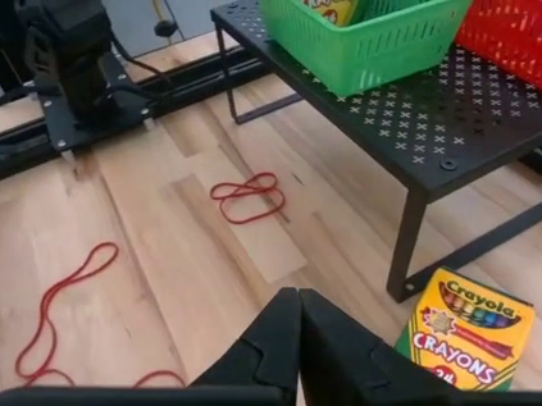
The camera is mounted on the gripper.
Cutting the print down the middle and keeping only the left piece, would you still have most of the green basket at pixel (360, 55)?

no

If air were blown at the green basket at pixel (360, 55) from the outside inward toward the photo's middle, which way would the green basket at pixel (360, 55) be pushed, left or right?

left

